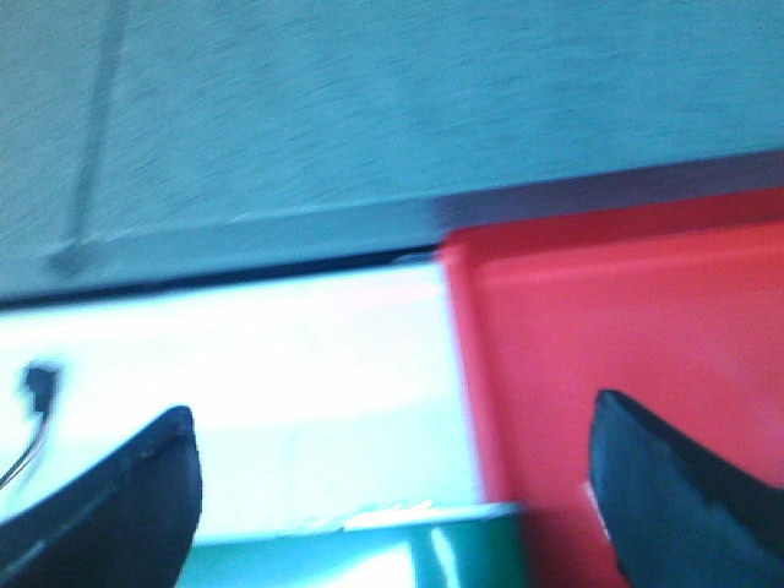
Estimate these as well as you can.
| end effector lateral offset to the red tray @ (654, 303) | Right: 161 millimetres |
| gripper approach distance the red tray | 252 millimetres |
